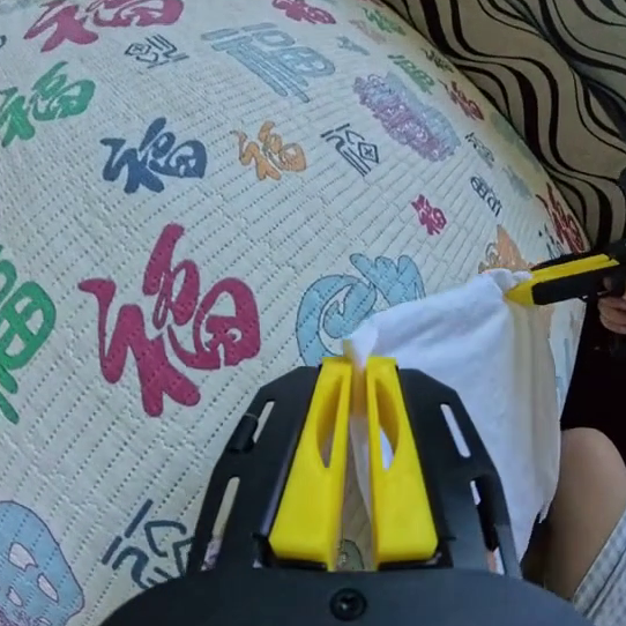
I'd like the distance from the camera to the point at <80, 482>. Answer in cm. Just the number.
15.4

What is the distance between the camera and the point at <222, 72>, in cm? Just the number.
28.5

Work out whether the point at <157, 356> or the point at <310, 114> is the more distant one.
point at <310, 114>

Say whether the point at <252, 125> sits closer to the lens than the point at <496, 231> does. True or false?
true

How far off is the point at <76, 433> from whoever took this picture, in cm? Just the number.
16.3

